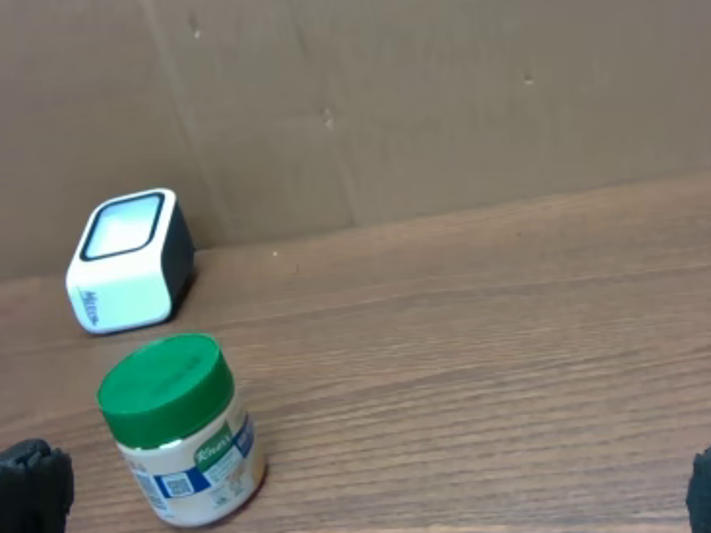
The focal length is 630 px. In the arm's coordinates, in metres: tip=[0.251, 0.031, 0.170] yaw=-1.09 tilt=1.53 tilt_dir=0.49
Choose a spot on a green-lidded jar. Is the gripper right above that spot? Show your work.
Green-lidded jar: at (179, 421)
Going straight down, the gripper lands: below the picture
Gap right in the picture ~ -0.134 m
Gap up in the picture ~ 0.165 m
Picture right, in the arm's axes = (cos(yaw), sin(yaw)) = (cos(-1.09), sin(-1.09)) = (0.462, -0.887)
Picture up, in the arm's axes = (-sin(yaw), cos(yaw)) = (0.887, 0.462)
Move = gap right * picture right + gap up * picture up = -0.134 * (0.462, -0.887) + 0.165 * (0.887, 0.462) = (0.084, 0.195) m
Target = tip + move = (0.251, 0.031) + (0.084, 0.195) = (0.335, 0.226) m
Length of the move = sqrt(0.084**2 + 0.195**2) = 0.212 m
Lined up (within 0.02 m)? 0.212 >= 0.02, so no
